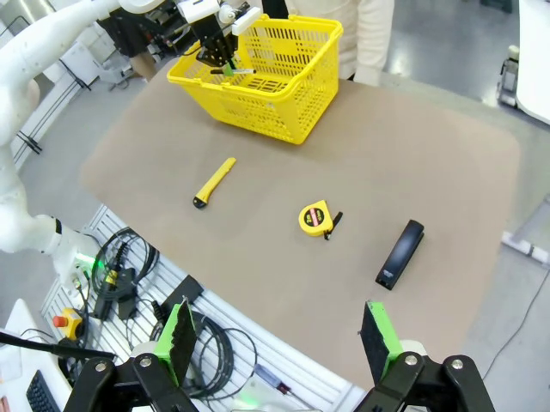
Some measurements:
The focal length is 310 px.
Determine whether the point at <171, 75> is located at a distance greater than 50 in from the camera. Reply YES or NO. NO.
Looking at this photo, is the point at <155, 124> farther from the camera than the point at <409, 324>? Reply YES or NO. YES.
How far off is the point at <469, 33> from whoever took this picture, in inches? 66.3
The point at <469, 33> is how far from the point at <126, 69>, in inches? 120.7
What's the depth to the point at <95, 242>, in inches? 34.1
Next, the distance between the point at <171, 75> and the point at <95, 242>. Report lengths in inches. 22.2
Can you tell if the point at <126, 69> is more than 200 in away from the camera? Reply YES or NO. NO.
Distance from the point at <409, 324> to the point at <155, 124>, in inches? 37.8
